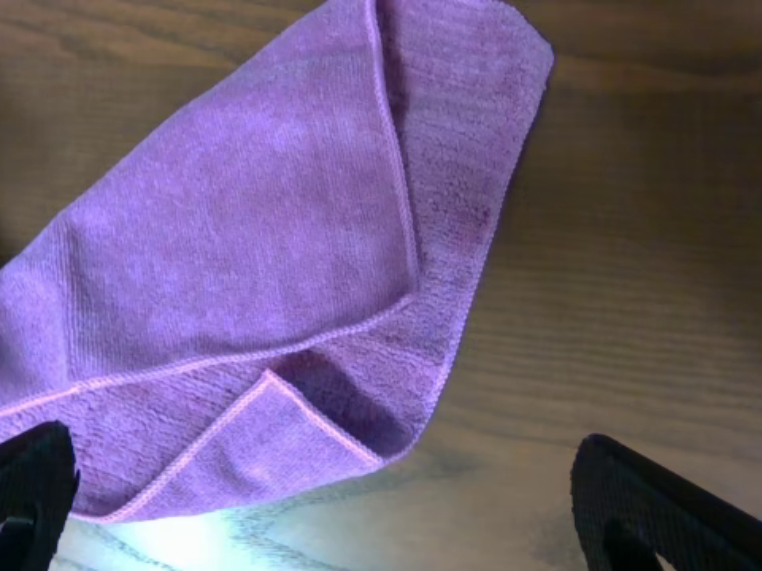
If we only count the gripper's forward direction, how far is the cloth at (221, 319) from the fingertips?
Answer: 5.7 inches
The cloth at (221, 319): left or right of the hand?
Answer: left
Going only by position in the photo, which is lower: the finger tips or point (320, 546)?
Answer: point (320, 546)
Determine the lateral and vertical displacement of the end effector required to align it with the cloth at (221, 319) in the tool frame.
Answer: left 1.9 inches, then down 1.8 inches
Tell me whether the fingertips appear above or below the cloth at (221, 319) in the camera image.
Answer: below
